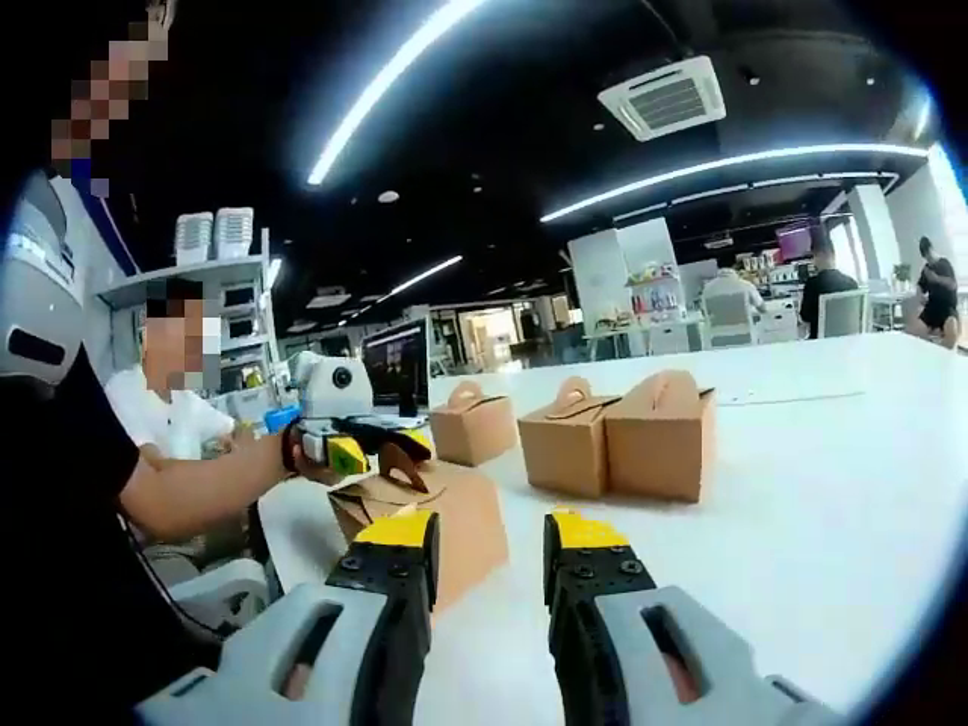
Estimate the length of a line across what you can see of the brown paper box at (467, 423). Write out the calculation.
Real size ≈ 12.7 cm
Edge pixels: (431, 430), (512, 415)
Size in pixels = √((512 − 431)² + (430 − 415)²) = 82 px
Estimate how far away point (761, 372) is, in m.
0.50
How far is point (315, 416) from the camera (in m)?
0.28
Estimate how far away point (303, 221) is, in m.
2.90
